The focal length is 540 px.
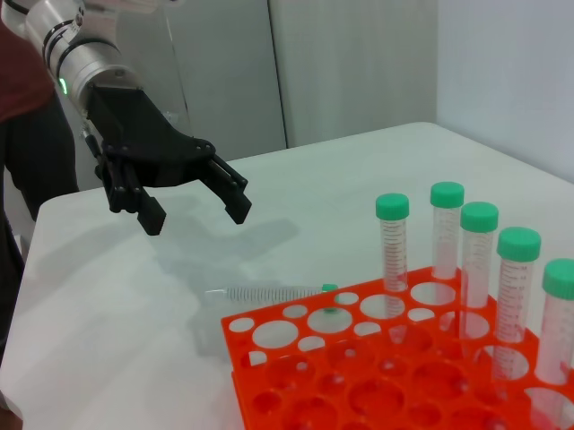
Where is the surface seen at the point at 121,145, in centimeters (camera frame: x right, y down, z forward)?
(-12.7, -5.3, 40.5)

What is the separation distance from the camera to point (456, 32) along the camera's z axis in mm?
802

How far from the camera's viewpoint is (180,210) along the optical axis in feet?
2.221

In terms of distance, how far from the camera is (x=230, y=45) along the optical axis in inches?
89.83

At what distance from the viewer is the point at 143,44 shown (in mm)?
2223

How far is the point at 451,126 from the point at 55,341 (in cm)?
66.5

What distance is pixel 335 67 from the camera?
5.715 ft

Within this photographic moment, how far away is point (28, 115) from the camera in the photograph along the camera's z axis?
1211 mm

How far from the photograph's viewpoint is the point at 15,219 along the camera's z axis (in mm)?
2317

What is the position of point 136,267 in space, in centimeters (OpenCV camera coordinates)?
(-15.9, 5.1, 55.5)

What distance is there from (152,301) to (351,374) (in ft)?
0.796

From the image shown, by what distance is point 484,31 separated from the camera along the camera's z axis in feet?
2.435

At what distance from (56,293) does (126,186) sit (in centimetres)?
19.3

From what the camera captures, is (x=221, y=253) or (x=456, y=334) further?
(x=221, y=253)

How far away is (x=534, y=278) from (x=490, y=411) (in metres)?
0.231

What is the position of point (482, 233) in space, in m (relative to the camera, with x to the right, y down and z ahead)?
(0.105, 0.009, 0.303)

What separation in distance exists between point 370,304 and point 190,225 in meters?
0.328

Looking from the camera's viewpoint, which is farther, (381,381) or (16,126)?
(16,126)

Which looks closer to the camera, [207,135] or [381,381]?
[381,381]

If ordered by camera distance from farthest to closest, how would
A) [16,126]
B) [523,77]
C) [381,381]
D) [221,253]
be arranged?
[16,126]
[523,77]
[221,253]
[381,381]

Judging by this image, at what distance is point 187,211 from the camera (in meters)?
0.672

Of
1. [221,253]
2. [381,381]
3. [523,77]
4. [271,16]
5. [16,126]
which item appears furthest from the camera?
[271,16]

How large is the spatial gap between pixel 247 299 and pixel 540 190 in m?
0.377
